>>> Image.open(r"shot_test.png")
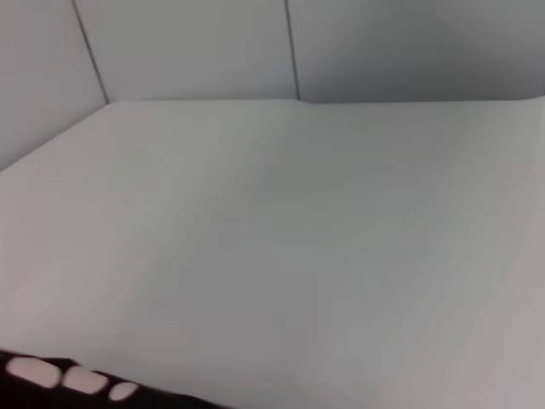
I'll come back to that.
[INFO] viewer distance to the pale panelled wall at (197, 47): 94.1 centimeters.
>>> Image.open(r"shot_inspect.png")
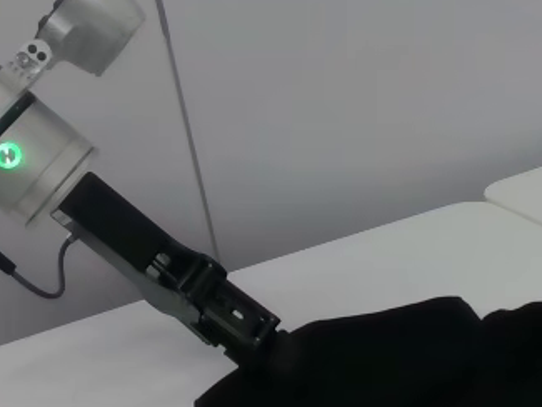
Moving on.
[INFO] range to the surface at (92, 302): 82.9 centimeters.
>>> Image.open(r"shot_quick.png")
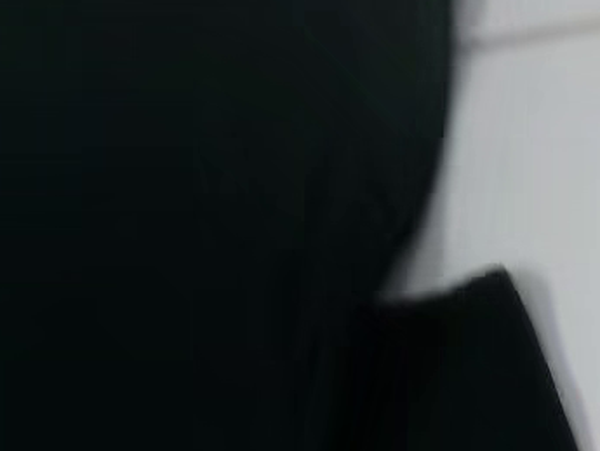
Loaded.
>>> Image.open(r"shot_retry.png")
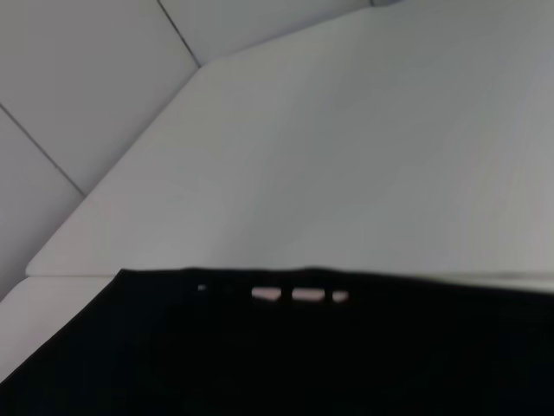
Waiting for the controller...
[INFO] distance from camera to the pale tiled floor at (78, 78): 92.6 centimeters.
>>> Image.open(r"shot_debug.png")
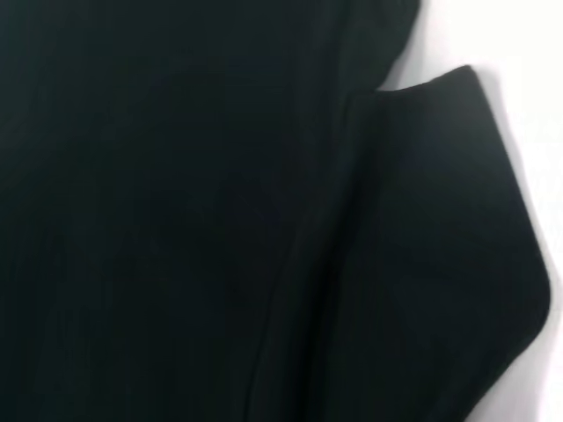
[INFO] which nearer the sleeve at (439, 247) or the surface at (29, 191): The sleeve at (439, 247).
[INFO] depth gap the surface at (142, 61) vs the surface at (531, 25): 10.1 centimeters.
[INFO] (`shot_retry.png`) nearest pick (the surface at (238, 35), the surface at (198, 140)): The surface at (198, 140).
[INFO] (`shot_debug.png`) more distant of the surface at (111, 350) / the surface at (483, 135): The surface at (111, 350).
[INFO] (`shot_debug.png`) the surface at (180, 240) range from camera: 27.9 centimeters.
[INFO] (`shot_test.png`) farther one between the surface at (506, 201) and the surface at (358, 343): The surface at (506, 201).
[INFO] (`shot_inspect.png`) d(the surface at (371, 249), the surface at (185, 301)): 26.1 centimeters.
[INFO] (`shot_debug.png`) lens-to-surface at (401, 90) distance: 26.2 centimeters.
